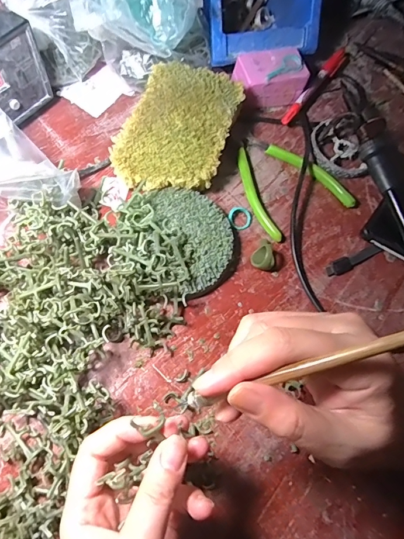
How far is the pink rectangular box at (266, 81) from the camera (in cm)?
40.4
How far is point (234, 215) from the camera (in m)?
0.351
